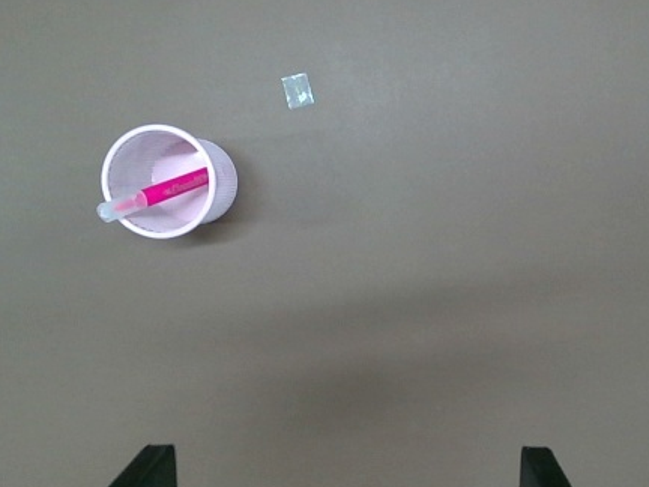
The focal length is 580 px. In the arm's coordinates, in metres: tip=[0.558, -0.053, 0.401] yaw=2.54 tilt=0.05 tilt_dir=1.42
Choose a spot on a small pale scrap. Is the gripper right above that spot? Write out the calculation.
Small pale scrap: pixel (298, 90)
Going straight down, the gripper lands at: (368, 249)
Offset right in the picture ≈ -0.062 m
Offset up in the picture ≈ 0.152 m
Picture right, in the arm's axes = (cos(yaw), sin(yaw)) = (cos(2.54), sin(2.54)) = (-0.824, 0.566)
Picture up, in the arm's axes = (-sin(yaw), cos(yaw)) = (-0.566, -0.824)
Move = offset right × picture right + offset up × picture up = -0.062 × (-0.824, 0.566) + 0.152 × (-0.566, -0.824) = (-0.035, -0.160) m
New position = tip + move = (0.558, -0.053) + (-0.035, -0.160) = (0.523, -0.213) m
Length of the move = √((-0.035)² + (-0.160)²) = 0.164 m
Lined up (within 0.02 m)? 0.164 ≥ 0.02, so no
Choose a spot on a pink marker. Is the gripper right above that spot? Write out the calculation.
Pink marker: pixel (158, 194)
Going straight down, the gripper lands at: (368, 249)
Offset right in the picture ≈ -0.171 m
Offset up in the picture ≈ 0.061 m
Picture right, in the arm's axes = (cos(yaw), sin(yaw)) = (cos(2.54), sin(2.54)) = (-0.824, 0.566)
Picture up, in the arm's axes = (-sin(yaw), cos(yaw)) = (-0.566, -0.824)
Move = offset right × picture right + offset up × picture up = -0.171 × (-0.824, 0.566) + 0.061 × (-0.566, -0.824) = (0.106, -0.147) m
New position = tip + move = (0.558, -0.053) + (0.106, -0.147) = (0.664, -0.200) m
Length of the move = √(0.106² + (-0.147)²) = 0.181 m
Lined up (within 0.02 m)? 0.181 ≥ 0.02, so no
